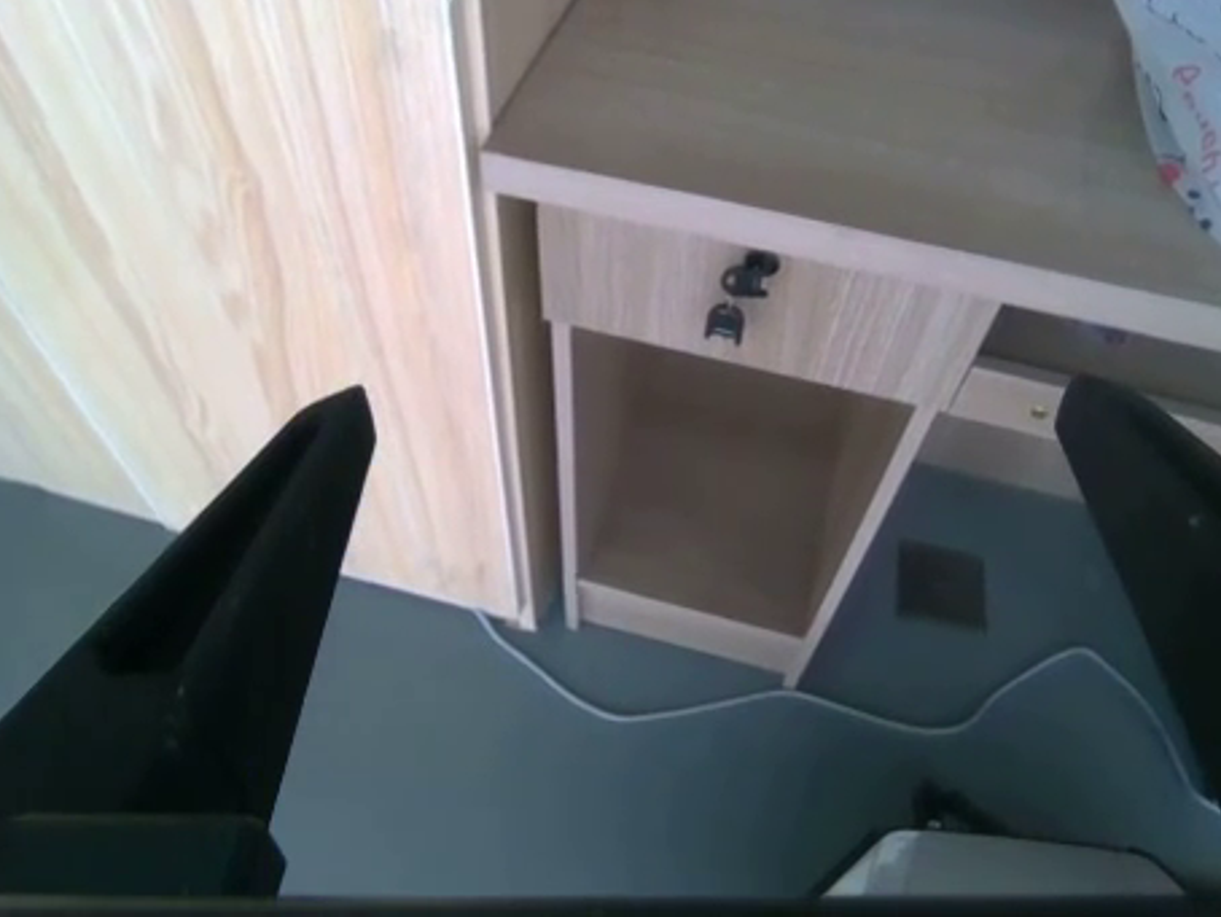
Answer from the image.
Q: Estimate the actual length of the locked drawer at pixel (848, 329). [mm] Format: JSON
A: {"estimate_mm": 259}
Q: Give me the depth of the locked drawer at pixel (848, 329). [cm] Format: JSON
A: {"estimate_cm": 55.2}
